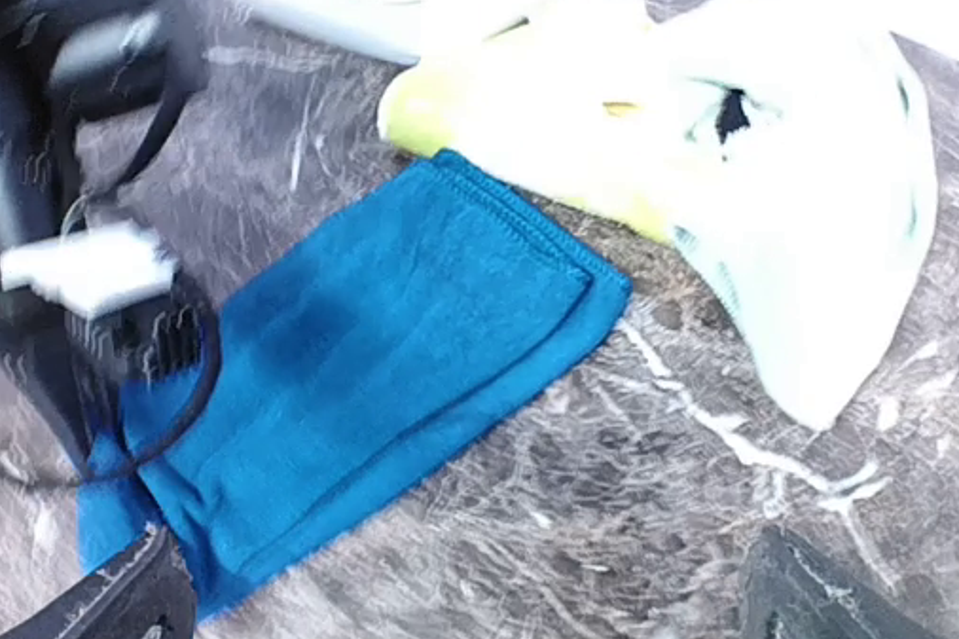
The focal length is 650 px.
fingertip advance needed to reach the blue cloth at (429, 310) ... 20 cm
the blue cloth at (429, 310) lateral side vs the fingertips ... left
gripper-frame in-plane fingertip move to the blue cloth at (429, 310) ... 2 cm to the left, 7 cm down
